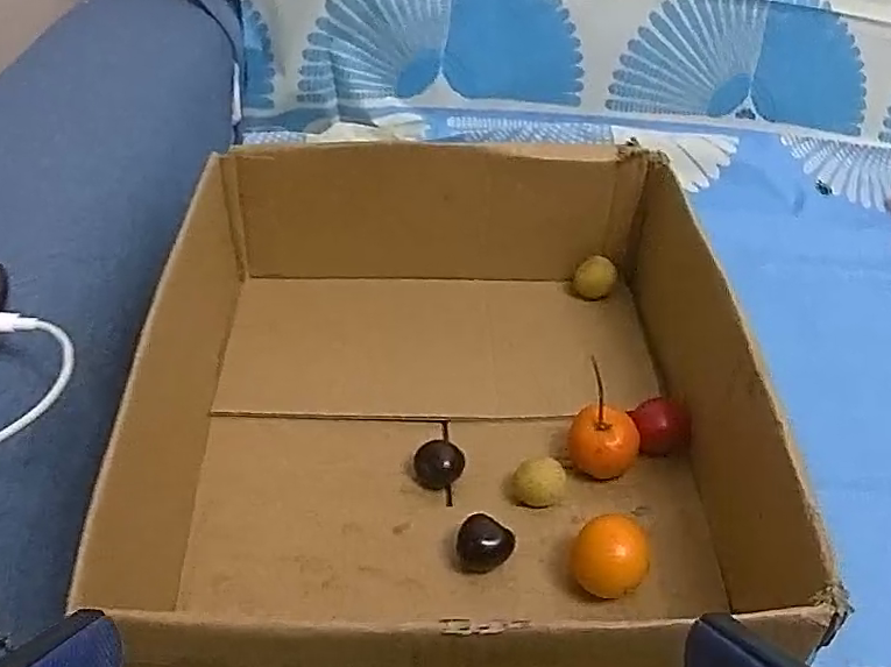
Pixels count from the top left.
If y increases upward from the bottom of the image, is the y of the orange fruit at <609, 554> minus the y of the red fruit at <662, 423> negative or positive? negative
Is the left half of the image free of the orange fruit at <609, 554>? yes
